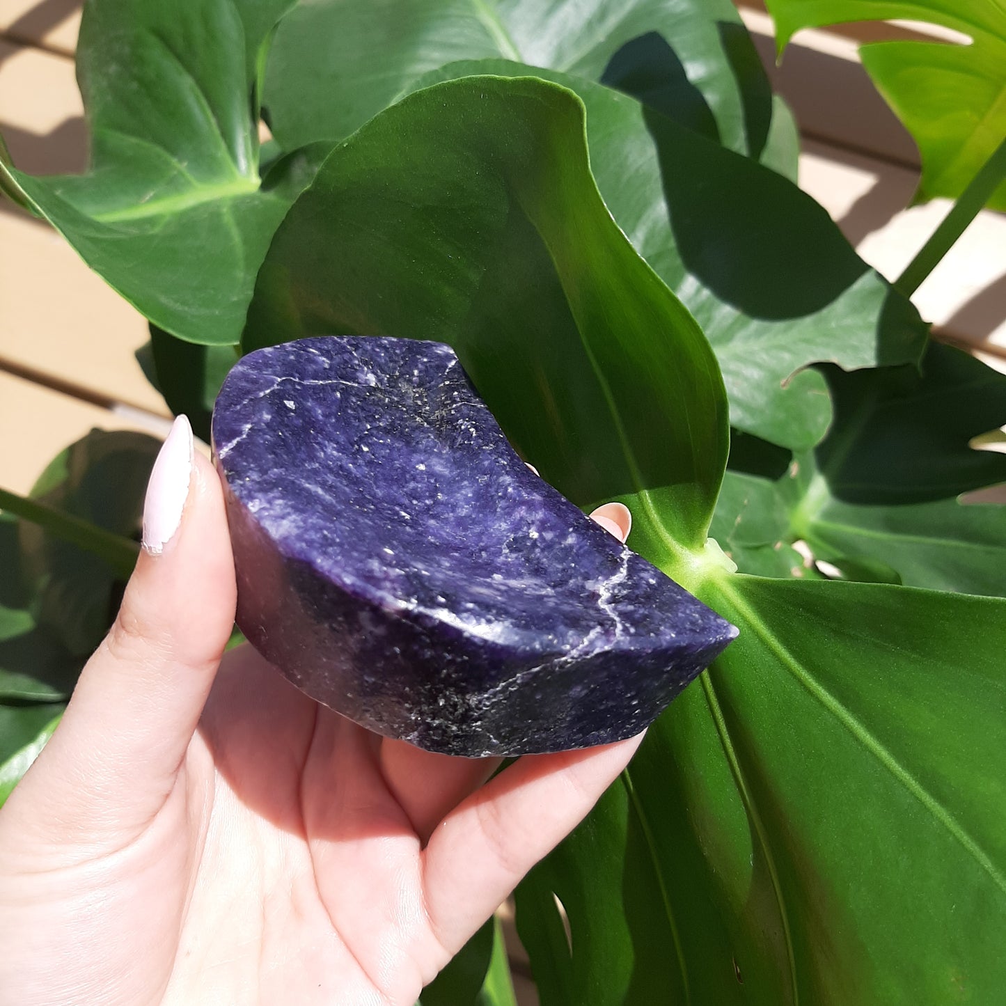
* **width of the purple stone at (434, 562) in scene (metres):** 0.05
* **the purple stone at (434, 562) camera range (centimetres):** 19
